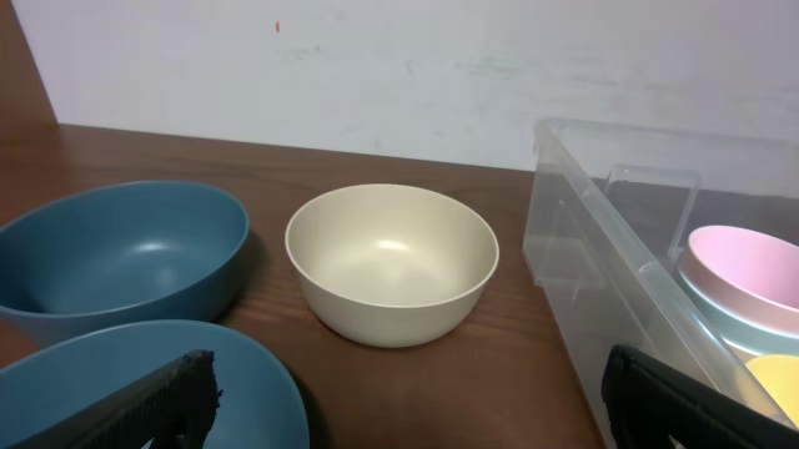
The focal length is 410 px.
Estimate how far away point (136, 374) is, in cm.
22.8
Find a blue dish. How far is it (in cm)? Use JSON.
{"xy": [120, 255], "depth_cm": 35.8}
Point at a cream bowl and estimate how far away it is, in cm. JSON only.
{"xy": [392, 248], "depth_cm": 40.0}
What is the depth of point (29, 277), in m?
0.296
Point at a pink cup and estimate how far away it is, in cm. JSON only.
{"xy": [739, 263], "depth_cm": 24.4}
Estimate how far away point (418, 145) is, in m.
0.607
